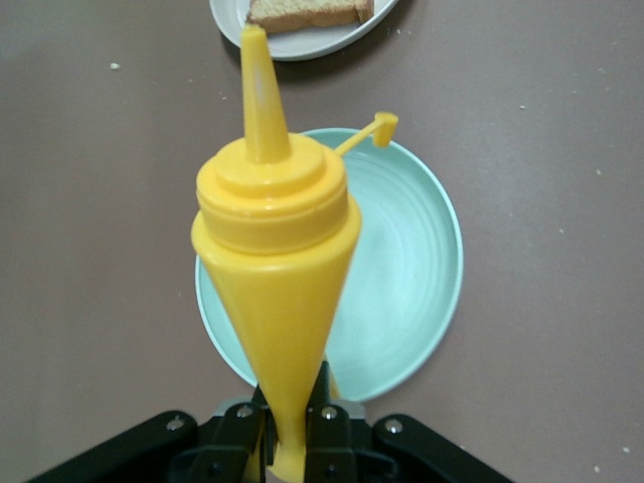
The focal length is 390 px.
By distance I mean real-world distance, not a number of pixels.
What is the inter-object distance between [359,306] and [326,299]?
194mm

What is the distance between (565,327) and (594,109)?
0.151 meters

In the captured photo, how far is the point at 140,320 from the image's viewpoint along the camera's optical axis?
0.338 metres

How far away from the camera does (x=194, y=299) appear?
0.327m

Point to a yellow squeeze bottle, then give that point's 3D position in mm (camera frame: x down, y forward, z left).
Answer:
[271, 262], at (4, 80, 11)

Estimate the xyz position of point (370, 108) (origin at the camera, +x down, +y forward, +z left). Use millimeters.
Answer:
(-109, 315, -38)

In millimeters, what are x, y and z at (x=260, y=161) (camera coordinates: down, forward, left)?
(-17, 81, 13)

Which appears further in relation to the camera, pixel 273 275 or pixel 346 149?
pixel 346 149

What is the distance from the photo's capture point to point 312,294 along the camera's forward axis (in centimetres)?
8.5

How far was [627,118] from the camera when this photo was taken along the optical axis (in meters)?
0.257

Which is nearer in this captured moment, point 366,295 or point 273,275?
point 273,275

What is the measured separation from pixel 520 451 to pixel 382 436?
0.182m

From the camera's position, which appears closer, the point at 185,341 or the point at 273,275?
the point at 273,275

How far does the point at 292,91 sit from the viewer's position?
341 millimetres

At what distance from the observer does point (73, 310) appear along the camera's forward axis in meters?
0.363

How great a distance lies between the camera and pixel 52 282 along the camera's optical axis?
0.378m

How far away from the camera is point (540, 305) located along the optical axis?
9.81 inches

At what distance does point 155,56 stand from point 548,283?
416 millimetres
